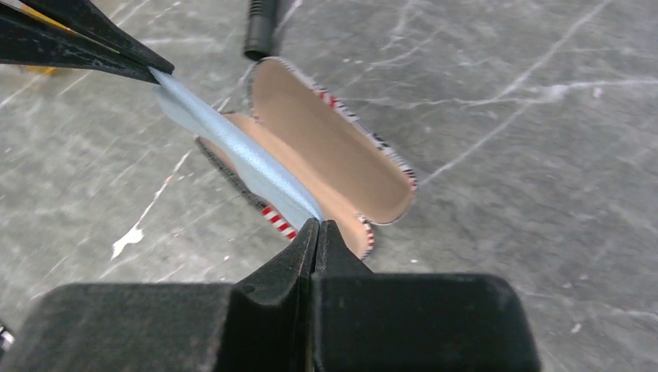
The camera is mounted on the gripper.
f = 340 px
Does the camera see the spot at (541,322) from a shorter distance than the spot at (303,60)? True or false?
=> true
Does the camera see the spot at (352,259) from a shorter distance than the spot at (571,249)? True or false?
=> true
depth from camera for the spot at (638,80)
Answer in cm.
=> ~27.1 centimetres
